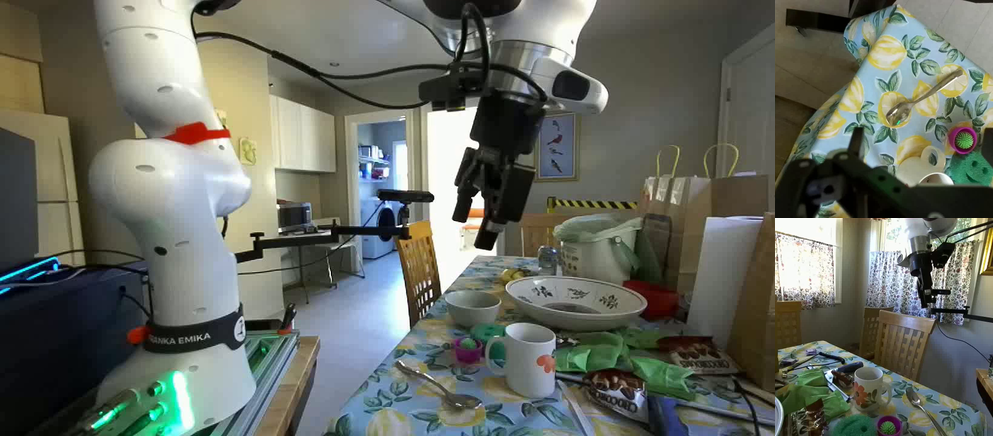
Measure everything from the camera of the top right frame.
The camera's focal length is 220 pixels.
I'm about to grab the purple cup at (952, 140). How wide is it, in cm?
6.4 cm.
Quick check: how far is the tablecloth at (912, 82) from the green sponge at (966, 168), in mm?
220 mm.
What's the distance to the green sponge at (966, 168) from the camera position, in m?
0.481 m.
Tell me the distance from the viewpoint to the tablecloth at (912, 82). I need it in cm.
47.2 cm.
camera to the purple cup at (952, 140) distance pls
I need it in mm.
482 mm.
